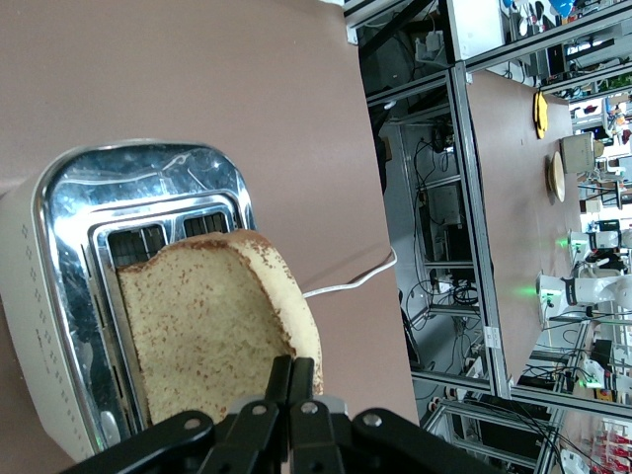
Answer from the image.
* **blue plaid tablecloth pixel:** no blue plaid tablecloth visible
* **the point at column 472, row 102 depth beyond the point at column 209, row 371 (cm):** 106.0
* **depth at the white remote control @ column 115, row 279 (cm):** white remote control not found
* **lens-to-bread @ column 208, row 327 distance (cm):** 19.3
* **Euclidean distance the point at column 36, row 333 to the point at column 23, row 141 (cm):** 19.5
